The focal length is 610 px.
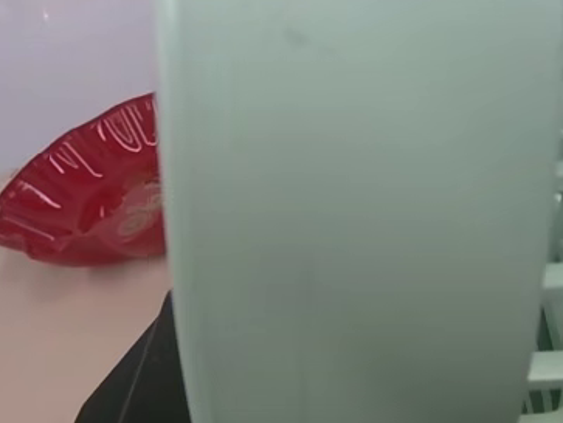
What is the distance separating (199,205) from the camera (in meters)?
0.057

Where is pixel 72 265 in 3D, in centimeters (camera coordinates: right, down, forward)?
(-13.5, 3.6, 41.3)

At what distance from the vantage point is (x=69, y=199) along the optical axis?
49.7cm

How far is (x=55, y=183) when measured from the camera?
498mm

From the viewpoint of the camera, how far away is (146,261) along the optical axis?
41.3cm

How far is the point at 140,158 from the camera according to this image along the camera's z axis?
538 mm

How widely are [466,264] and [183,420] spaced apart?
33 mm

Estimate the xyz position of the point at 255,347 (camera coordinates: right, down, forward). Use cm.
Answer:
(-0.2, 1.3, 5.9)

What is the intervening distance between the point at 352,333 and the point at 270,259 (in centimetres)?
1.1

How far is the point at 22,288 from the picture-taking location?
436 millimetres

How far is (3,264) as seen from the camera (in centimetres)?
47.6

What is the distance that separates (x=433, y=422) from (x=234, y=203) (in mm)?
28

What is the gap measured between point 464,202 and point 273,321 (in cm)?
2.1

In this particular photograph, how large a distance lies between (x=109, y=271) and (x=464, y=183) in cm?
38.5

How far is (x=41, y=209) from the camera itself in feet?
1.557

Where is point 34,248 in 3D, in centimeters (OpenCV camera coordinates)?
(-15.8, 2.4, 41.1)

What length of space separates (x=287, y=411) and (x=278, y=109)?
0.028 meters

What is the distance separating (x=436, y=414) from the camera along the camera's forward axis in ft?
0.184
